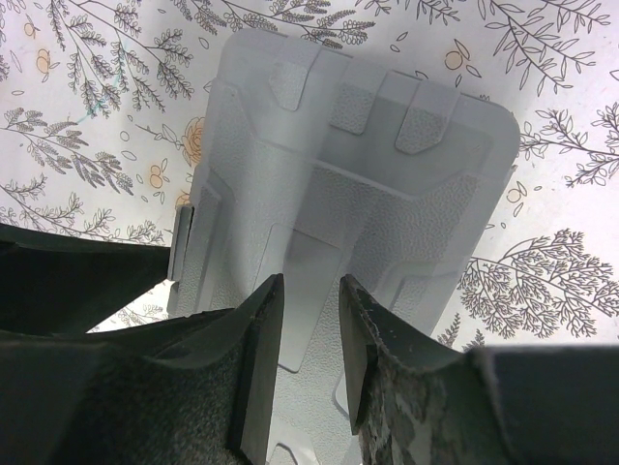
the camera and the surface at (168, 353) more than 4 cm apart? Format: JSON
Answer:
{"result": true}
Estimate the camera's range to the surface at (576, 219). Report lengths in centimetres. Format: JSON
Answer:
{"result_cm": 16.2}
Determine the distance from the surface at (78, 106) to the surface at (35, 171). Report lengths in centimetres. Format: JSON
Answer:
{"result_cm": 6.3}
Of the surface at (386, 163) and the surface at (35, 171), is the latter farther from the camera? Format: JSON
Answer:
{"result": true}
